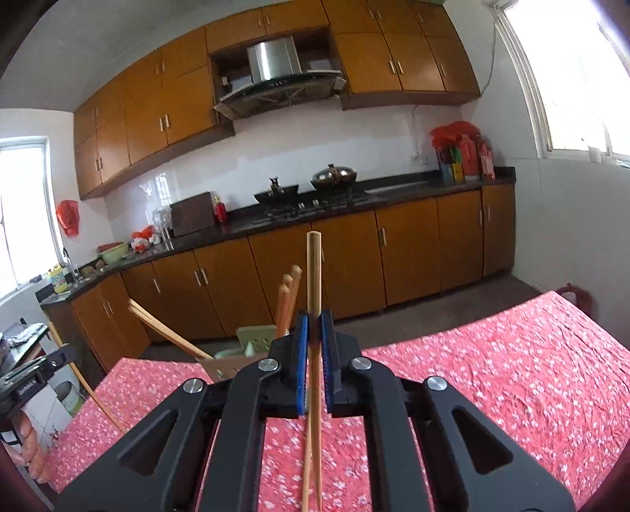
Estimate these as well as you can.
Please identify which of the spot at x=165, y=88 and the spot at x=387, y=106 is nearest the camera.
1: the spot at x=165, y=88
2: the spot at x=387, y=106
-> 1
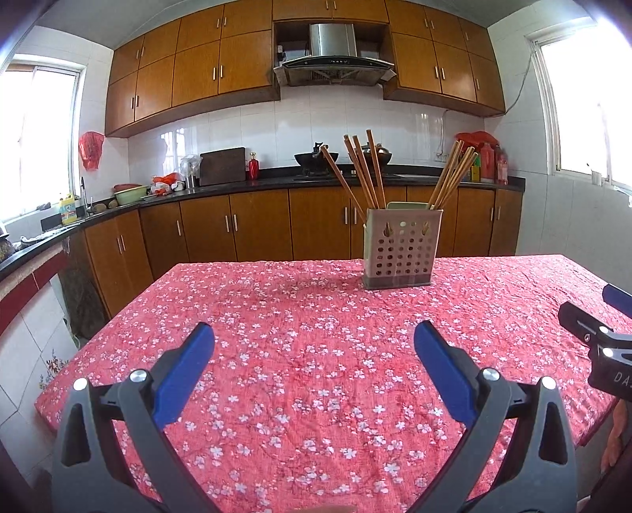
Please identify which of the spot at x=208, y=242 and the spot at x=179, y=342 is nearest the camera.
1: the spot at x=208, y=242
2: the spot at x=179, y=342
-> 2
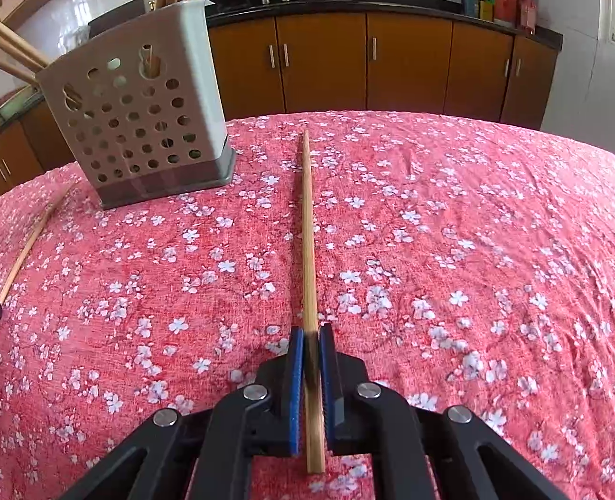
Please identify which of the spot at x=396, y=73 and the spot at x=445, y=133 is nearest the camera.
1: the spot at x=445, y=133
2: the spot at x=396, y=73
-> 1
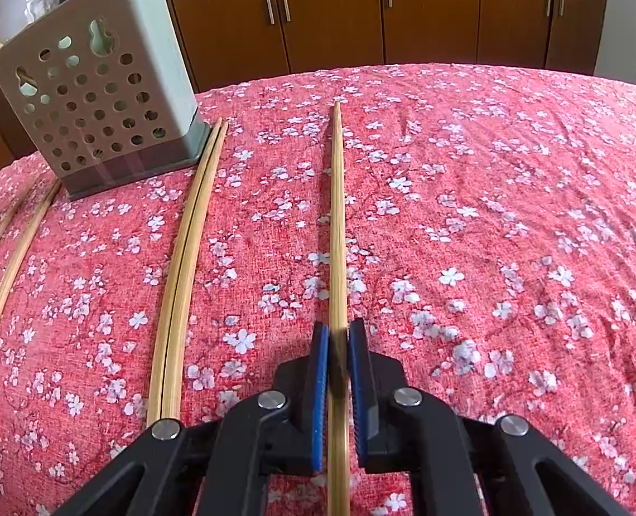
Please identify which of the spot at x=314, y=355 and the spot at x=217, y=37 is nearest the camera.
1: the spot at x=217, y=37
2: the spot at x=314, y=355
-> 2
